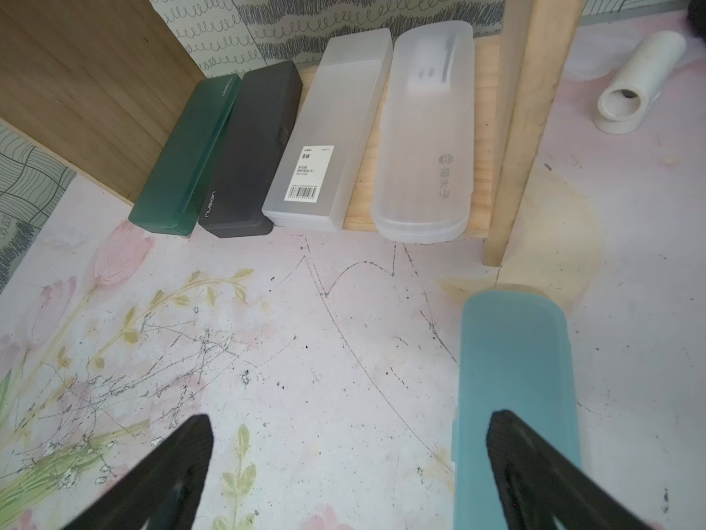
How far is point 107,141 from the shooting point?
299 mm

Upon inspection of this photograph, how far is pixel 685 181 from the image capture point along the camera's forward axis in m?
0.254

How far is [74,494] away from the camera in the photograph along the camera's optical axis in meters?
0.309

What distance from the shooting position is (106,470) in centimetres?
30.9

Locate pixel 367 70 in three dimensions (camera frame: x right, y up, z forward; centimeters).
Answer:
(1.4, 17.7, 28.6)

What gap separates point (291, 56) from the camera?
0.509 metres

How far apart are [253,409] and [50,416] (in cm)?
28.8

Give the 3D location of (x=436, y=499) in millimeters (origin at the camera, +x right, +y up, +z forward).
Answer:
(61, -161, 223)

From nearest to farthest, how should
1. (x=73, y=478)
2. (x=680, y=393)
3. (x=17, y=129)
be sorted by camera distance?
(x=680, y=393) → (x=17, y=129) → (x=73, y=478)

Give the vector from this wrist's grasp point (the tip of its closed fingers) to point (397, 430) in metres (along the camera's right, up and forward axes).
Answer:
(0.038, -0.077, 0.151)

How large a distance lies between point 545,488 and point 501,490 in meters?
0.023

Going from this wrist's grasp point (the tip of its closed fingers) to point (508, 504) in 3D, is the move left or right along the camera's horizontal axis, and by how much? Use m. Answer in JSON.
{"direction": "right", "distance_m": 0.043}

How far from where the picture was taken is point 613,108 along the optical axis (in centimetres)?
26.3

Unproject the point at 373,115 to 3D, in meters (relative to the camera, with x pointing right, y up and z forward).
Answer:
(0.018, 0.128, 0.269)

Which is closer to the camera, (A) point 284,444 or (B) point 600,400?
(B) point 600,400

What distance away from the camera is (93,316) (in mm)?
405

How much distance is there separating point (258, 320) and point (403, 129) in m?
0.231

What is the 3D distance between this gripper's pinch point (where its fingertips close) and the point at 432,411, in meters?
0.174

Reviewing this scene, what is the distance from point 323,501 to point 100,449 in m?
0.264

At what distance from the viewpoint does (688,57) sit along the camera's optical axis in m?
0.292

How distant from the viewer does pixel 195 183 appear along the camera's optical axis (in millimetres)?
306

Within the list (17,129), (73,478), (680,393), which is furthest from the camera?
(73,478)

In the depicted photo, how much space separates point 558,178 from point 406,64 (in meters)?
0.177

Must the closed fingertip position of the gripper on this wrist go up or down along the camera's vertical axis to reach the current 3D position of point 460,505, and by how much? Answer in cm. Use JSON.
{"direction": "down", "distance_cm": 10.2}

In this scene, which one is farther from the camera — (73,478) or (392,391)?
(73,478)

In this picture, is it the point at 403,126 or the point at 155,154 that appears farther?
the point at 155,154

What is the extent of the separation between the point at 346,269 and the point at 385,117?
0.467 feet
